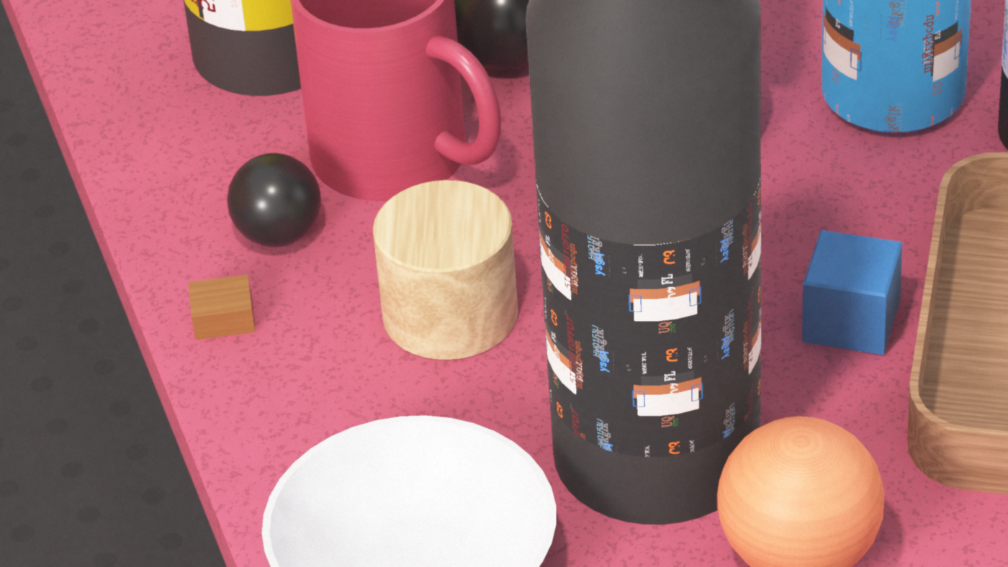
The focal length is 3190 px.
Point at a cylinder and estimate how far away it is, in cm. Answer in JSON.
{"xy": [446, 269], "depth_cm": 136.2}
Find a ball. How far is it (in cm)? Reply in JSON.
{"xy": [801, 496], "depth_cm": 124.5}
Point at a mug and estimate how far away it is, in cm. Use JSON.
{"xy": [388, 94], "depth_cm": 143.7}
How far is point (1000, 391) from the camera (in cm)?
136.0
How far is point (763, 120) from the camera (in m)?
1.51
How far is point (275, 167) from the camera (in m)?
1.44
